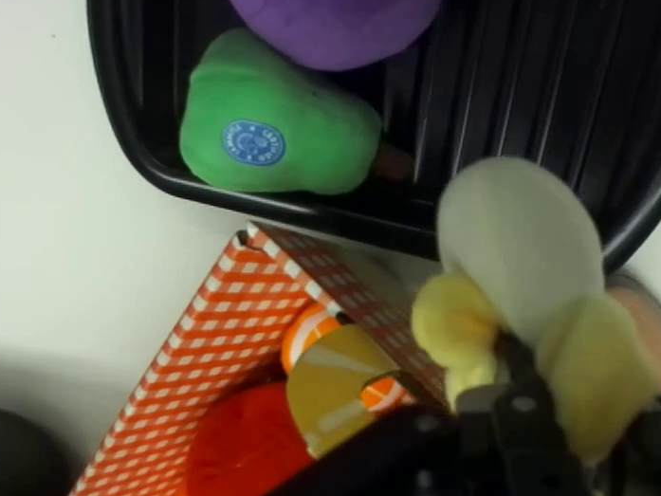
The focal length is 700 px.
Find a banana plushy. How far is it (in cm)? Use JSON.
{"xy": [518, 287], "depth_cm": 15.2}
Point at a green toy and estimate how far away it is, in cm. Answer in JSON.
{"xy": [278, 136], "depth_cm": 27.1}
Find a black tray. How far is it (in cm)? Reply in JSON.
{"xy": [560, 69], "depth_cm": 28.2}
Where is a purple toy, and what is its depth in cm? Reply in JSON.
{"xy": [337, 1], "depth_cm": 24.3}
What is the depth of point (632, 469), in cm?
11.8
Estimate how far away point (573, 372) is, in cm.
13.2
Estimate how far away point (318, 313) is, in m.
0.305
